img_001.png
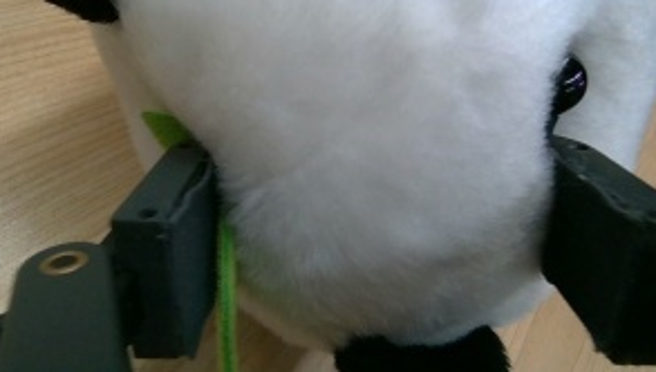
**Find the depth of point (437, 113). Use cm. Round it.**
7 cm.

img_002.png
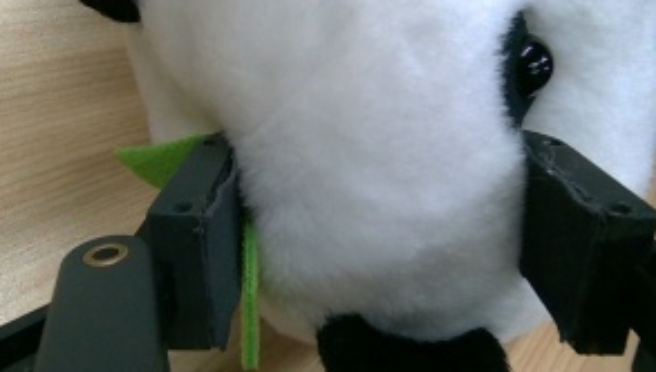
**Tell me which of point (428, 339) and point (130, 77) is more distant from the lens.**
I think point (130, 77).

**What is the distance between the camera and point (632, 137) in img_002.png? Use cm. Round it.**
I'd say 9 cm.

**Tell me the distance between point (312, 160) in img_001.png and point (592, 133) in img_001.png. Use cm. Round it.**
Around 6 cm, point to point.

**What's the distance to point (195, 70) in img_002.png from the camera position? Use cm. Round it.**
It's 9 cm away.

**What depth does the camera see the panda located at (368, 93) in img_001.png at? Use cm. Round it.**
I'd say 7 cm.

